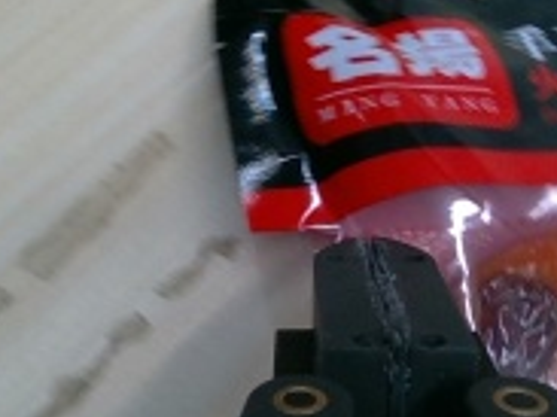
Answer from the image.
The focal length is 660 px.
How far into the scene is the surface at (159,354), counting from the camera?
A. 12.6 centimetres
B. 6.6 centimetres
A. 12.6 centimetres
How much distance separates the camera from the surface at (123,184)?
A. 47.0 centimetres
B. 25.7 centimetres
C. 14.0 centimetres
C. 14.0 centimetres
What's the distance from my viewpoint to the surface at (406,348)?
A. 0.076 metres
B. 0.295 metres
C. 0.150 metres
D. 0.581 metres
A. 0.076 metres
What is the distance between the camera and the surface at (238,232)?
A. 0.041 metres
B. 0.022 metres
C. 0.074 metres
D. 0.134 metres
D. 0.134 metres
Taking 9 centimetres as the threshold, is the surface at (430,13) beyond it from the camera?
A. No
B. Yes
B. Yes
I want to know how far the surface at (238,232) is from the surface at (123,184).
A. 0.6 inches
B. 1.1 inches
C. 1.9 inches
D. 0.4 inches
B. 1.1 inches
